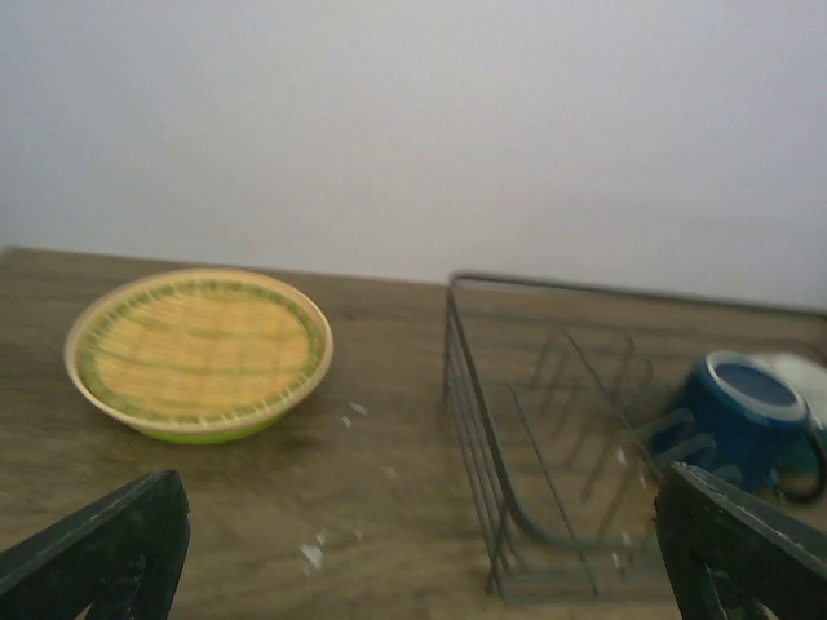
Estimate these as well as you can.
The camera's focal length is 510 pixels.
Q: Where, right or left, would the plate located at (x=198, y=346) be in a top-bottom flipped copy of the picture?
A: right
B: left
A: B: left
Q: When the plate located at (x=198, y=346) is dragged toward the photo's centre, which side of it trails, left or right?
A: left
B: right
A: A: left
